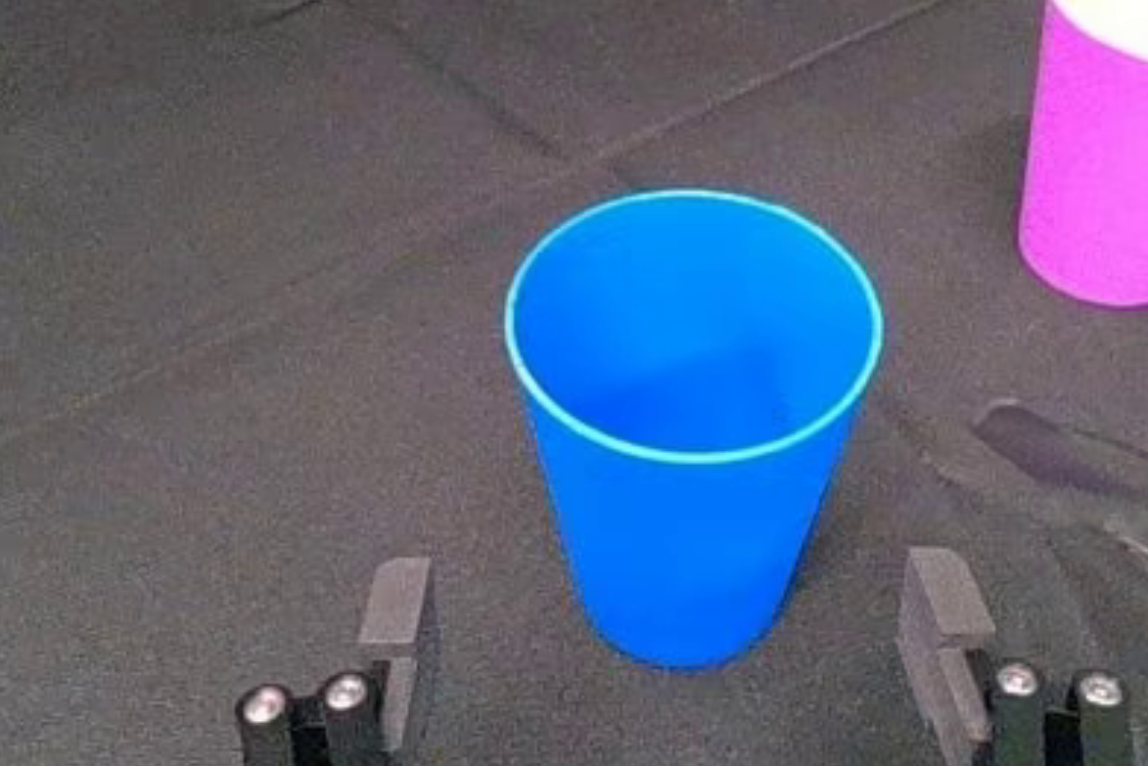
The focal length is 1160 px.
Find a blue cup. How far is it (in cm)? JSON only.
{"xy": [691, 330], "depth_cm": 24.0}
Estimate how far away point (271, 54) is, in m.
0.411
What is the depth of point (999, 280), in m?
0.318
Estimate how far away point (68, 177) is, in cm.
36.0
